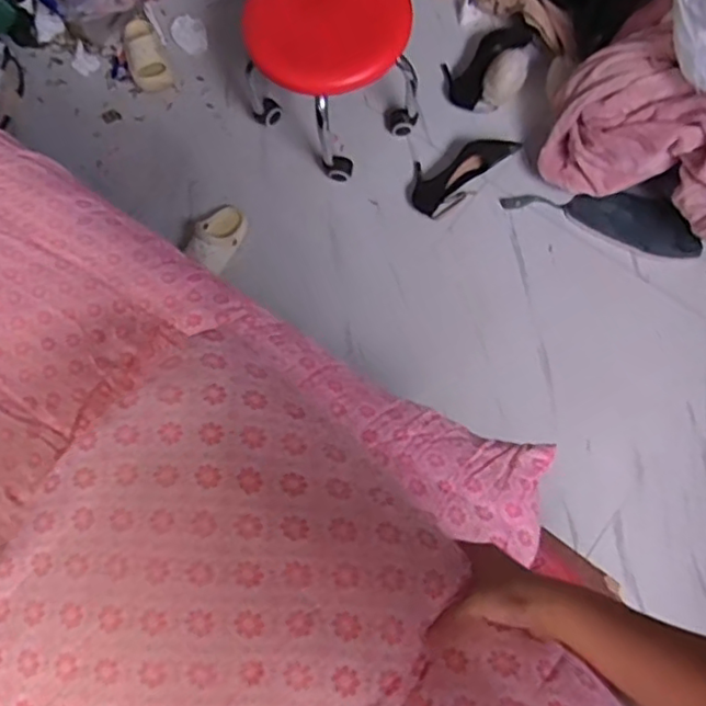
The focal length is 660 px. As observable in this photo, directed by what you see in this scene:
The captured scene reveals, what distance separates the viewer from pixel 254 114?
1.604 meters

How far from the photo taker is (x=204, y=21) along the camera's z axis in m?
1.721

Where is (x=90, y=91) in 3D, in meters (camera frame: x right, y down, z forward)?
(-0.675, -0.672, 1.690)

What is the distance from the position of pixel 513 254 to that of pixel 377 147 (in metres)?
0.419

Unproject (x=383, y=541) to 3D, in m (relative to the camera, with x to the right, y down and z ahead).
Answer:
(0.026, 0.161, 0.562)

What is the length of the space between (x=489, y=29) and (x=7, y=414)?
1.471 metres

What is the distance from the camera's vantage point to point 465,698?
0.532 m

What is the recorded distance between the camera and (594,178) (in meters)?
1.435

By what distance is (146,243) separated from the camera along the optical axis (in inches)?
39.26

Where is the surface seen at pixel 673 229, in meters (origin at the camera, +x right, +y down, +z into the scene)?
(0.718, -0.276, 1.471)

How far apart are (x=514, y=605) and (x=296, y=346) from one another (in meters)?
0.494

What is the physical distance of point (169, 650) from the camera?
529mm

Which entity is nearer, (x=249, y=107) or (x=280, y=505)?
(x=280, y=505)

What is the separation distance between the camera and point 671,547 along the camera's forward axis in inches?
52.51

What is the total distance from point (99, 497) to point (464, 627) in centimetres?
34.0

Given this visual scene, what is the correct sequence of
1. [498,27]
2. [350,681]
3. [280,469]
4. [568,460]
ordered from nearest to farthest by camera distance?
1. [350,681]
2. [280,469]
3. [568,460]
4. [498,27]

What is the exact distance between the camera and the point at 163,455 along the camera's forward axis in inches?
23.05

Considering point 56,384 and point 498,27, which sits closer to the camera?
point 56,384

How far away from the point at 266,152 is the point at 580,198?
0.756 metres

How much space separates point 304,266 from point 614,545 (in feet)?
2.947

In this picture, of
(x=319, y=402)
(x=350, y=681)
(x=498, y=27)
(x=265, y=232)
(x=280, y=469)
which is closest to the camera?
(x=350, y=681)

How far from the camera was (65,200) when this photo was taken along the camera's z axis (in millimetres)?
1020
